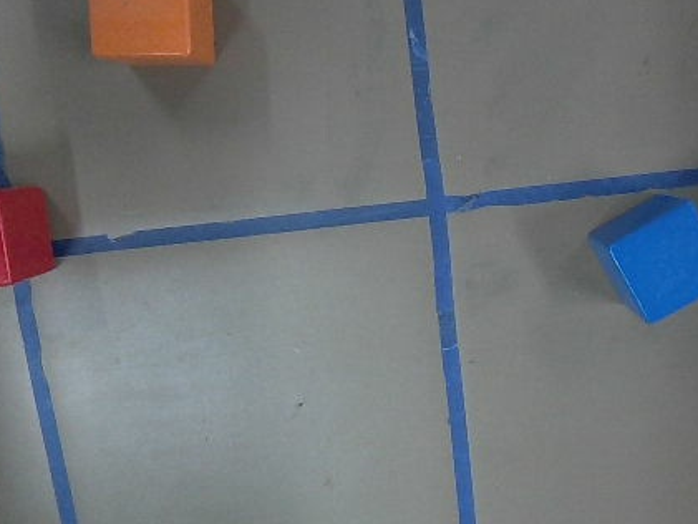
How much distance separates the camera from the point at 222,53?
1.436ft

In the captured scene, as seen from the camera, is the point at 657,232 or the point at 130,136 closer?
the point at 657,232

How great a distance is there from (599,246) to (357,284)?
0.456 ft

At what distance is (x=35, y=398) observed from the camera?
479 millimetres

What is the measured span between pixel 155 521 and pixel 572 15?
1.275 feet

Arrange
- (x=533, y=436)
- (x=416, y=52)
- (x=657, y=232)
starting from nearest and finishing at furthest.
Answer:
(x=657, y=232) → (x=416, y=52) → (x=533, y=436)

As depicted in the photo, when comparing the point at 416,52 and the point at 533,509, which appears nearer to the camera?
the point at 416,52

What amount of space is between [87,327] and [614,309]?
311 millimetres

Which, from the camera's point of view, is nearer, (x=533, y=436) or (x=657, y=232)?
(x=657, y=232)

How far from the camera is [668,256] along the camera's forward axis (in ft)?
1.260

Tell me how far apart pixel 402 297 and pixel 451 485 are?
0.398 ft

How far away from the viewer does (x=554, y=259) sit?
1.442 feet

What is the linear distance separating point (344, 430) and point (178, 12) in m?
0.249

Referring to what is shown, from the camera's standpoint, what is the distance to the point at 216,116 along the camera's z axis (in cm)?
44.4

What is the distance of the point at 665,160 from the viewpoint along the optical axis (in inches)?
16.75

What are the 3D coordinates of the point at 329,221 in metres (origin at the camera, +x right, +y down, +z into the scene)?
(-0.011, -0.023, 0.447)

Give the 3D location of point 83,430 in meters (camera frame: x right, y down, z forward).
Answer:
(-0.160, 0.102, 0.480)

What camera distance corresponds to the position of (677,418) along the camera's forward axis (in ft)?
1.469

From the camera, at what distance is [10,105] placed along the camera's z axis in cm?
45.2

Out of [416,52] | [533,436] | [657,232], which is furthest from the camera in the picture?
[533,436]

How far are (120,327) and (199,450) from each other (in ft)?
0.289

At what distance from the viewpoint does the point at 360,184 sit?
0.442m

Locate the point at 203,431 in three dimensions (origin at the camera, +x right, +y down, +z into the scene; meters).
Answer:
(-0.088, 0.103, 0.474)
